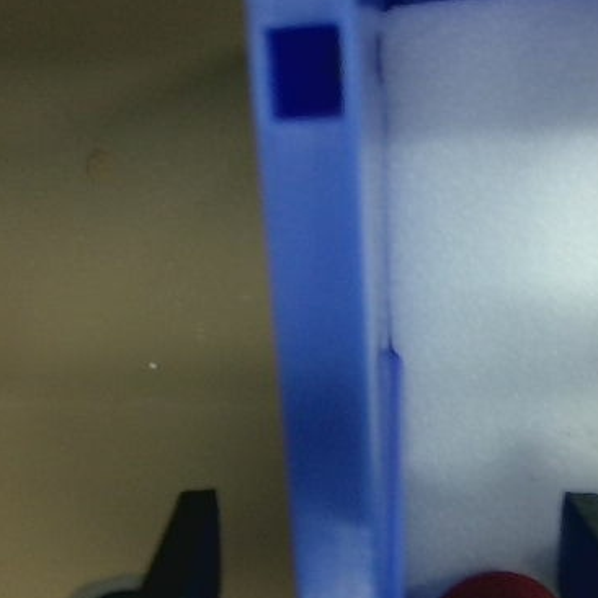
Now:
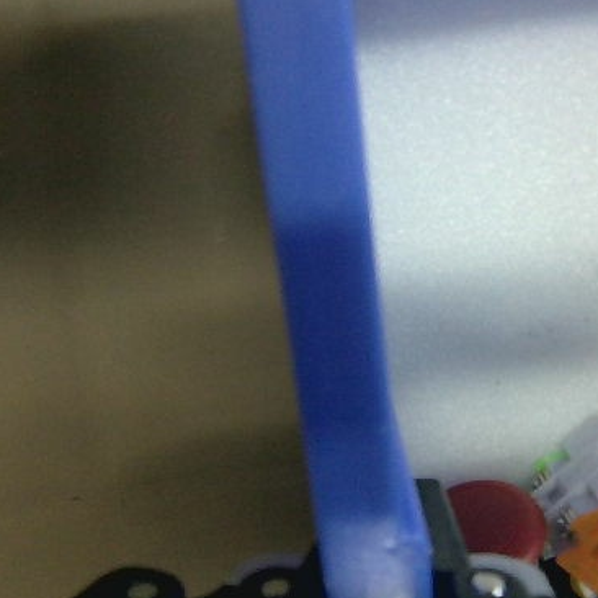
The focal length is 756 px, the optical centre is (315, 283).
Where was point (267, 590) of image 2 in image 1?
on the gripper
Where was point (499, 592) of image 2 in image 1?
on the gripper
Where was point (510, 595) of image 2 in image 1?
on the gripper
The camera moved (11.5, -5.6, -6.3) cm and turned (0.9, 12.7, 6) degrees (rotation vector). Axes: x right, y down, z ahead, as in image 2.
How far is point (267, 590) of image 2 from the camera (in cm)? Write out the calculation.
Same point in image 1: it moves with the camera, so can't triangulate
Depth by eye ~ 11.4 cm
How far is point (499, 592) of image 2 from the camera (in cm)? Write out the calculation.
Same point in image 1: it moves with the camera, so can't triangulate
Depth by eye ~ 10.9 cm
